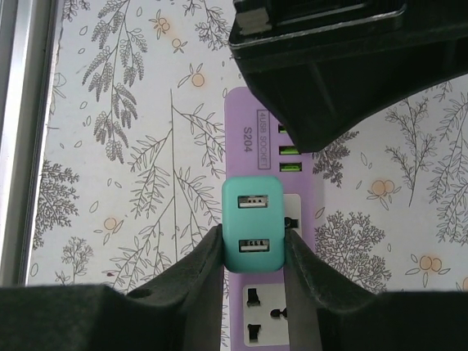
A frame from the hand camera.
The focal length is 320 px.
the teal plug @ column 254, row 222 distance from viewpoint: 5.2 in
